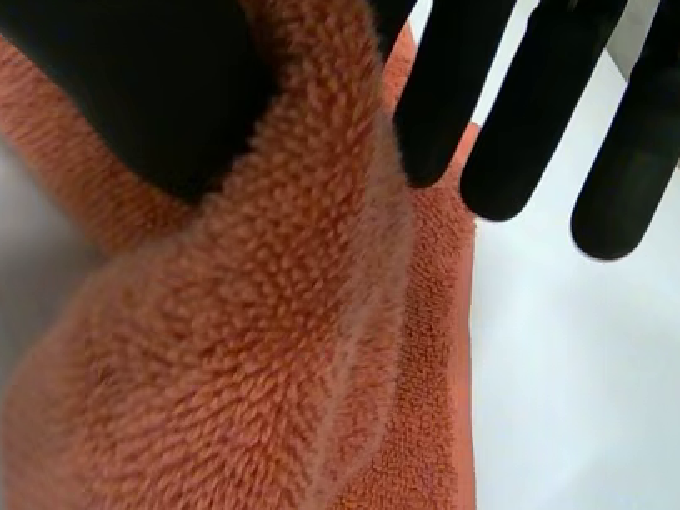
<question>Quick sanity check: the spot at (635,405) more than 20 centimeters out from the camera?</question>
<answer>yep</answer>
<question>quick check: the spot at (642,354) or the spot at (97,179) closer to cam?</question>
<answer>spot at (97,179)</answer>
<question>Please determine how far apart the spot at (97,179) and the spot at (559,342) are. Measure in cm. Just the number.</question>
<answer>19.0</answer>
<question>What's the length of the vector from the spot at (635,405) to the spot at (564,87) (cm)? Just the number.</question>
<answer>19.8</answer>
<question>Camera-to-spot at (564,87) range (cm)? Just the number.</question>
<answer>12.6</answer>
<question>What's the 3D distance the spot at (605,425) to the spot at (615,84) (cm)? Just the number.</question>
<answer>37.2</answer>
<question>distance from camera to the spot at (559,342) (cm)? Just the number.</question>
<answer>25.9</answer>
